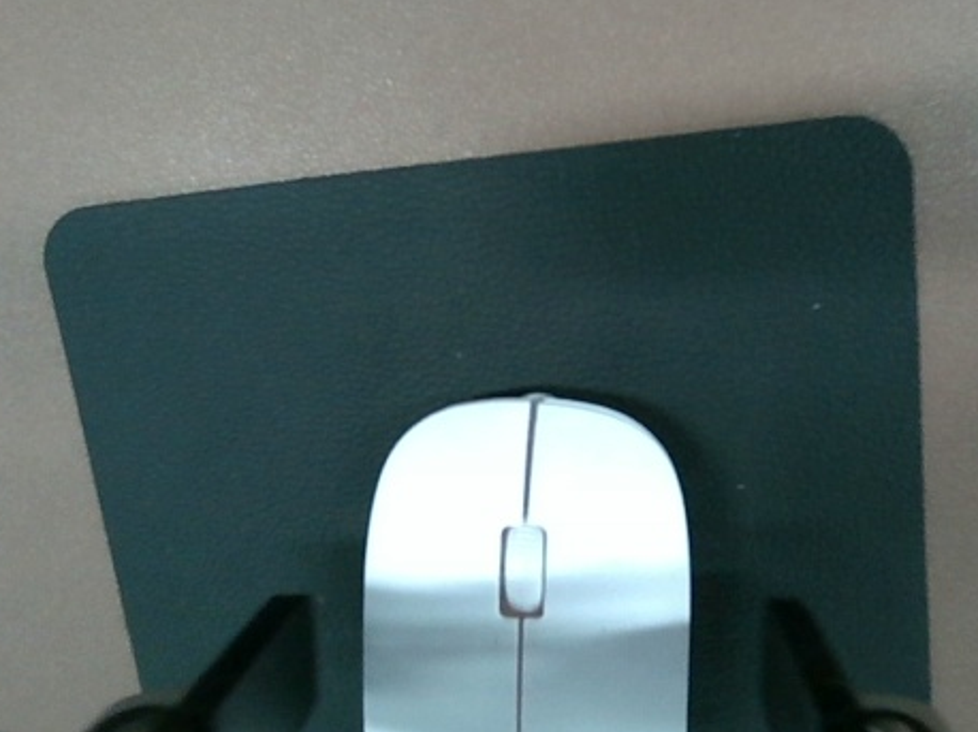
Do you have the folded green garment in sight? no
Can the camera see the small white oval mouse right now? yes
